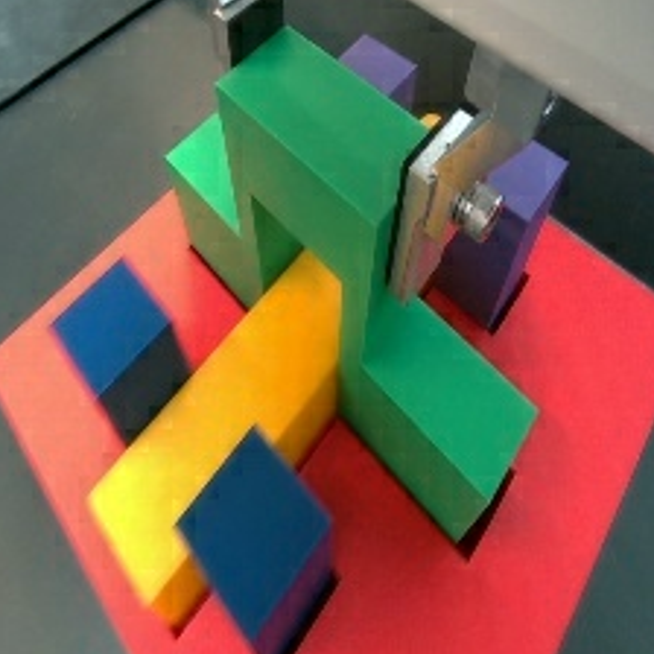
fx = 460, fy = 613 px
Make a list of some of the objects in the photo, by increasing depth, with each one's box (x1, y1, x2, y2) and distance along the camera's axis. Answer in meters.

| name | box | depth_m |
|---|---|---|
| blue block | [53, 260, 187, 441] | 0.143 |
| yellow block | [91, 251, 342, 628] | 0.165 |
| purple block | [435, 143, 566, 330] | 0.186 |
| purple block | [339, 35, 418, 111] | 0.203 |

